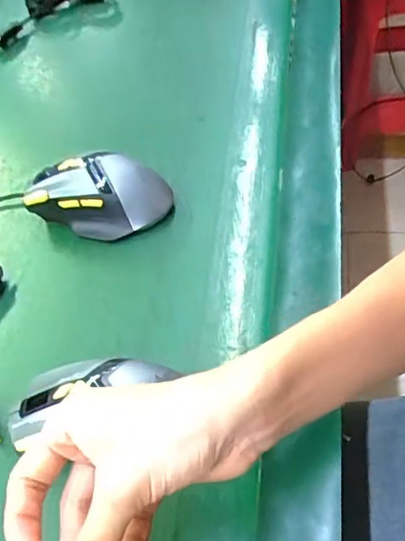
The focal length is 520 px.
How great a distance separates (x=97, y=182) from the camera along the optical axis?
445 mm

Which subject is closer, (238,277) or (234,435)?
(234,435)

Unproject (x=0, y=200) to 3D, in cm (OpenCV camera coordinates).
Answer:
(-16.6, -5.0, 50.6)

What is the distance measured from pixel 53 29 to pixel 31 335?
0.403m

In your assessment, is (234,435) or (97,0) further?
(97,0)

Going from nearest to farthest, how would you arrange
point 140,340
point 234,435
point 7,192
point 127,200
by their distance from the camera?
1. point 234,435
2. point 140,340
3. point 127,200
4. point 7,192

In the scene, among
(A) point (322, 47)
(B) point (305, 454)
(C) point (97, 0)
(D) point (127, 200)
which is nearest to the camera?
(B) point (305, 454)

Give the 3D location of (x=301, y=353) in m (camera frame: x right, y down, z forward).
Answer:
(0.050, 0.043, 0.258)

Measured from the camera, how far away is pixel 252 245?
435 millimetres

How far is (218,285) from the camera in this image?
1.357 ft

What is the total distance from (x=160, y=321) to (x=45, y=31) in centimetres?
42.4

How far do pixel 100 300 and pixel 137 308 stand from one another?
34 millimetres

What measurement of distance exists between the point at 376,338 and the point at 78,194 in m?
0.270

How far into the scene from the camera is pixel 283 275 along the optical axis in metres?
0.406

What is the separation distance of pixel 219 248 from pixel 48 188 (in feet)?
0.463

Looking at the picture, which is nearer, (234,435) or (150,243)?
(234,435)

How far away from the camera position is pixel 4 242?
1.578 ft

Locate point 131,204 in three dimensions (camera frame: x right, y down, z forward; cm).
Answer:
(-5.2, -4.6, 45.1)

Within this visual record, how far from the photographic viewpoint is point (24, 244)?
477mm

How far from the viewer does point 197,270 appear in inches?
16.97

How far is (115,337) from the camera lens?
0.412 m

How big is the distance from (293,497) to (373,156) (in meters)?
1.358

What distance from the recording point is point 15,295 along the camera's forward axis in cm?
45.3
